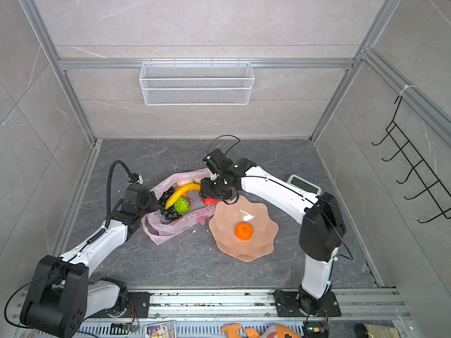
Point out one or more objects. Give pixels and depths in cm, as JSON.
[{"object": "white wire mesh basket", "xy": [238, 77], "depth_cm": 93.9}, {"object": "orange plush toy", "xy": [231, 331], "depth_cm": 69.0}, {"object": "colourful card packet", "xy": [168, 329], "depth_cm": 69.3}, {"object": "black wire hook rack", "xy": [449, 208], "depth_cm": 59.4}]
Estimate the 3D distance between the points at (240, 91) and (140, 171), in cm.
58.2
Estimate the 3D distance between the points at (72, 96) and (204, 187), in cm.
73.1
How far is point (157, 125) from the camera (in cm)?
120.5
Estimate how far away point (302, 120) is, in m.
1.193
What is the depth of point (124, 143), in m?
1.218
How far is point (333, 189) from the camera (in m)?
1.088
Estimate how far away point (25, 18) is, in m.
0.787
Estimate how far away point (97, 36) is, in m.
0.869
